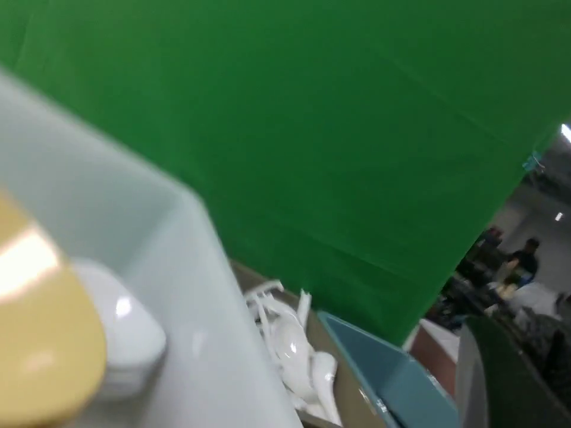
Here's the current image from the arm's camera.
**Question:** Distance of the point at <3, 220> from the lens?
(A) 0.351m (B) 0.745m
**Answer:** A

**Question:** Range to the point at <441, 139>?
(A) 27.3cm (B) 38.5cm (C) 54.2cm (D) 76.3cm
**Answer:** D

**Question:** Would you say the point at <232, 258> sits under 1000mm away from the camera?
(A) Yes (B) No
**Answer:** A

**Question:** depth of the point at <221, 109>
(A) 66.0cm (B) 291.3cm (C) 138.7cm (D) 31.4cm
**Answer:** A

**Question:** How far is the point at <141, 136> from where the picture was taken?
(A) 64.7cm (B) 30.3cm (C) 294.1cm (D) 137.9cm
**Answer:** A

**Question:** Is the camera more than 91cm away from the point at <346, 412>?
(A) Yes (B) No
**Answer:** B

